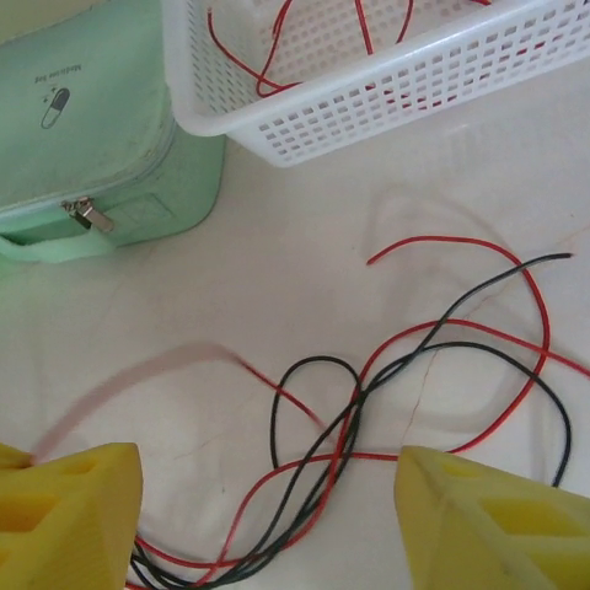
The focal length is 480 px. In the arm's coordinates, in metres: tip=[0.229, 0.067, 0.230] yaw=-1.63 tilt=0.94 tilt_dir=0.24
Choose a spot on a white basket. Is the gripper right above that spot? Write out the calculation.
White basket: pixel (466, 49)
Spot straight below the gripper: (407, 496)
Error right in the picture ≈ 0.070 m
Error up in the picture ≈ 0.239 m
Picture right, in the arm's axes = (cos(yaw), sin(yaw)) = (cos(-1.63), sin(-1.63)) = (-0.059, -0.998)
Picture up, in the arm's axes = (-sin(yaw), cos(yaw)) = (0.998, -0.059)
Move = error right · picture right + error up · picture up = 0.070 · (-0.059, -0.998) + 0.239 · (0.998, -0.059) = (0.234, -0.084) m
New position = tip + move = (0.229, 0.067) + (0.234, -0.084) = (0.463, -0.017) m
Length of the move = √(0.234² + (-0.084)²) = 0.249 m
Lined up (within 0.02 m)? 0.249 ≥ 0.02, so no
